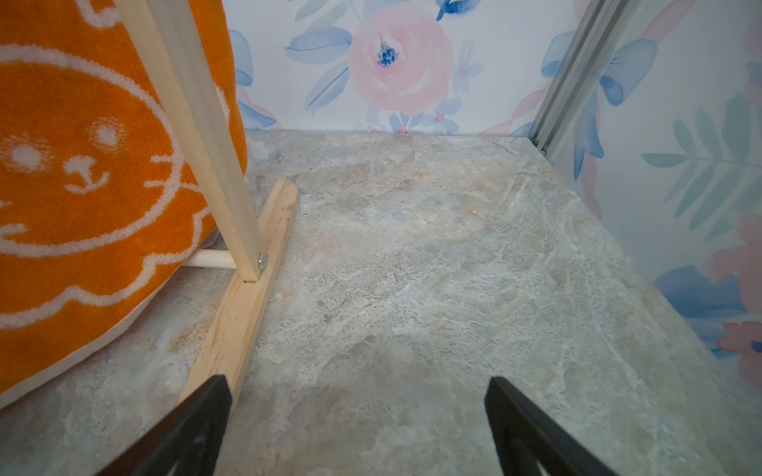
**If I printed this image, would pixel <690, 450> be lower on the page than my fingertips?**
yes

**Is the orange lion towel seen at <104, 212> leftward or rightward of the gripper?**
left

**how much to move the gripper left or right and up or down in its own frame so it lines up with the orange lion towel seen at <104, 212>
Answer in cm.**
left: 15.6 cm / up: 3.0 cm

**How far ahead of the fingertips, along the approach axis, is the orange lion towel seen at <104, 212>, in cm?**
~8.4 cm

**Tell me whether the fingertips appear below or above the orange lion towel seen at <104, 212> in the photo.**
below

